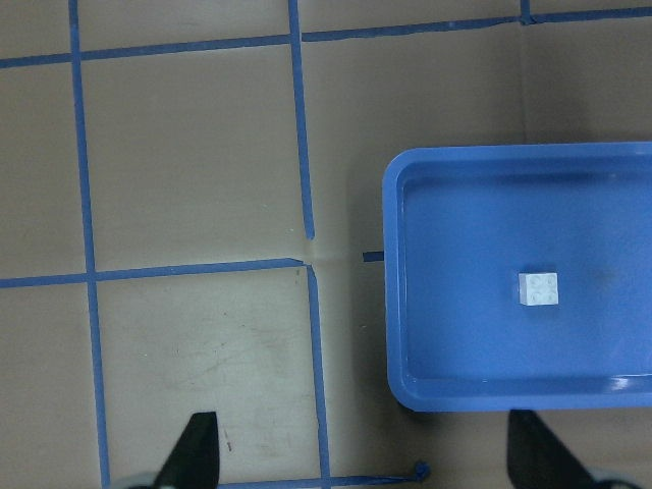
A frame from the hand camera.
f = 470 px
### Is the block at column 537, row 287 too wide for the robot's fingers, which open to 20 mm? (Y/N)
Y.

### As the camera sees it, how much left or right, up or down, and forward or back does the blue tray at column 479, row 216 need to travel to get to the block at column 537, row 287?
52 mm right, 74 mm down, 22 mm back.

